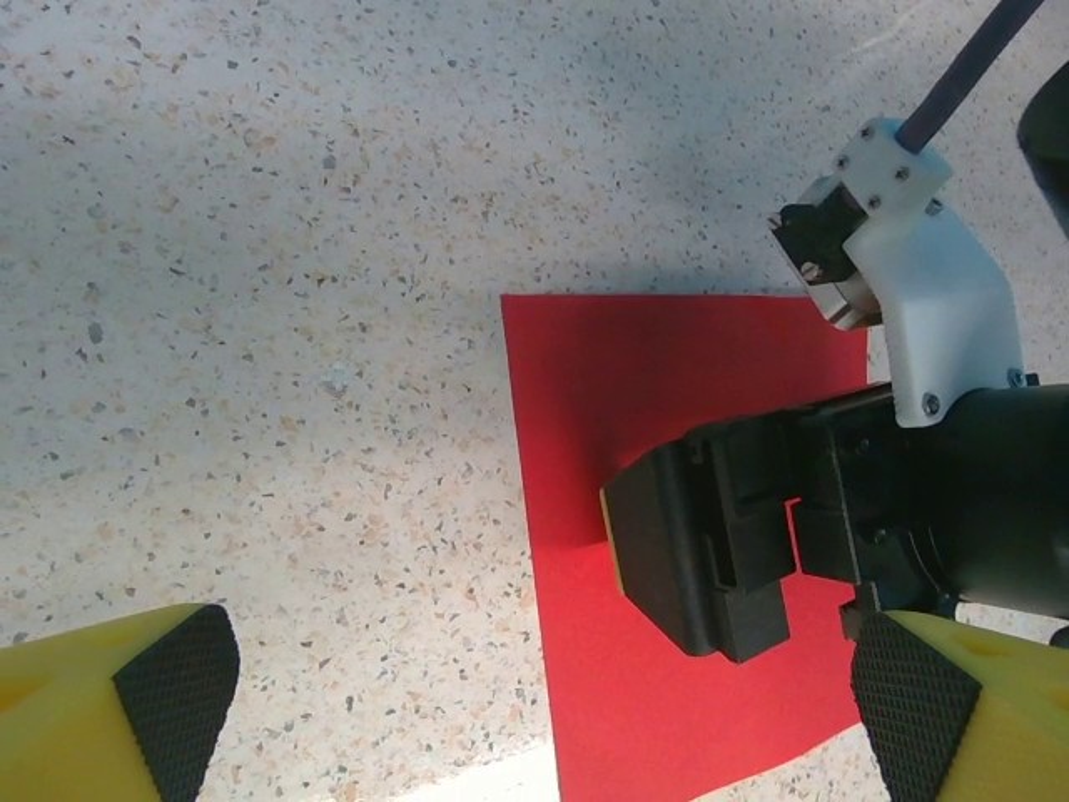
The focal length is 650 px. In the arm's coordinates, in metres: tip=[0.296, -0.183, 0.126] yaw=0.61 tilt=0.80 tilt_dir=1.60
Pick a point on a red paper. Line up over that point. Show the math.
Red paper: at (618, 375)
Where the gripper would land: (356, 573)
Error right in the image: about 0.095 m
Error up in the image: about 0.070 m
Image right, in the arm's axes = (cos(yaw), sin(yaw)) = (cos(0.61), sin(0.61)) = (0.820, 0.573)
Image up, in the arm's axes = (-sin(yaw), cos(yaw)) = (-0.573, 0.820)
Move = error right * image right + error up * image up = 0.095 * (0.820, 0.573) + 0.070 * (-0.573, 0.820) = (0.038, 0.112) m
Goal = tip + move = (0.296, -0.183) + (0.038, 0.112) = (0.334, -0.071) m
Distance to move = sqrt(0.038^2 + 0.112^2) = 0.118 m
Already lined up (within 0.02 m)? 0.118 >= 0.02, so no
